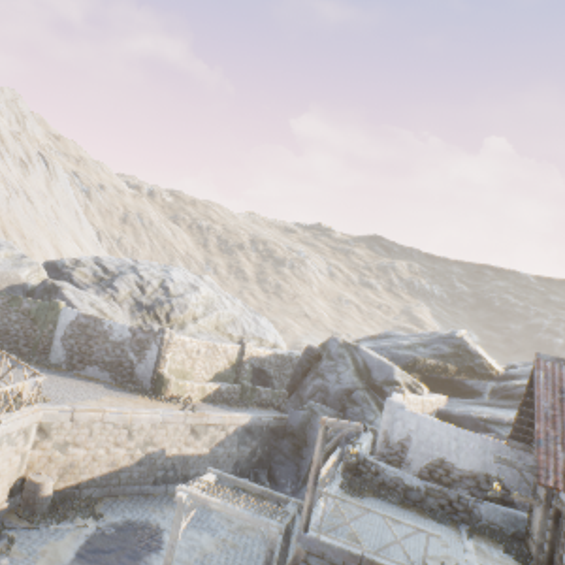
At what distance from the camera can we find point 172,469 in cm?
2698

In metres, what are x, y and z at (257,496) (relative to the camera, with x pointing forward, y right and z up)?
(30.06, -1.50, -9.96)

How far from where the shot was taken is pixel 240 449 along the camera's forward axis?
30.4 meters

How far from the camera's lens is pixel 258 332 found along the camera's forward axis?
4385 cm

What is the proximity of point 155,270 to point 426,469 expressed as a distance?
83.9 ft

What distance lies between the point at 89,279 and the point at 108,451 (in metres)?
17.1

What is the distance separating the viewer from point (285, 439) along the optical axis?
3188 centimetres

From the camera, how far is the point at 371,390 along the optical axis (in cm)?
3357

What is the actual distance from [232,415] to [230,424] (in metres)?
0.44

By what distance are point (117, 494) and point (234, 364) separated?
11.2m

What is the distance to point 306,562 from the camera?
17.1 metres

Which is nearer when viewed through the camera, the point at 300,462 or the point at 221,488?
the point at 221,488

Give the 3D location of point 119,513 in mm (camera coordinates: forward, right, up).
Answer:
(23060, -6286, -8625)

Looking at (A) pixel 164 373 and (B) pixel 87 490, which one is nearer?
(B) pixel 87 490

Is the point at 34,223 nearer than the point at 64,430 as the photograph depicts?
No

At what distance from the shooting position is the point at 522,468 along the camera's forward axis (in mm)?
18756

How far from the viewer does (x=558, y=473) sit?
16.7m

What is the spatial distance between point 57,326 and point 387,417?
1652 cm

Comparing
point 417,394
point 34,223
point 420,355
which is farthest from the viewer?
point 34,223

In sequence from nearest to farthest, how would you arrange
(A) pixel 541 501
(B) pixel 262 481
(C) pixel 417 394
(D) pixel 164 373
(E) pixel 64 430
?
1. (A) pixel 541 501
2. (E) pixel 64 430
3. (D) pixel 164 373
4. (B) pixel 262 481
5. (C) pixel 417 394

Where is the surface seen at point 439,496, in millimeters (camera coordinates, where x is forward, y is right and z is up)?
(22883, 5047, -7126)

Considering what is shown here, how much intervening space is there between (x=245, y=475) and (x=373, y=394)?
780 centimetres

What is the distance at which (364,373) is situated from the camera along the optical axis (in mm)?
34399
